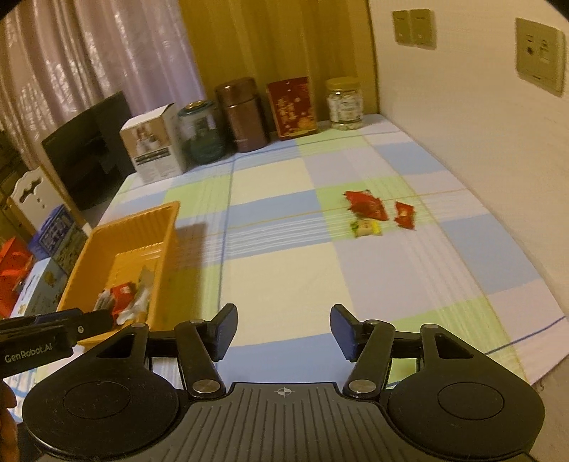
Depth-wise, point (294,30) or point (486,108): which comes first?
Point (486,108) is closer.
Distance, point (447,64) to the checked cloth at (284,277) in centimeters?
Roughly 49.4 centimetres in a straight line.
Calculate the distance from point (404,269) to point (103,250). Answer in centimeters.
Looks like 54.1 centimetres.
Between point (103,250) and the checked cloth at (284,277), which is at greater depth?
That would be point (103,250).
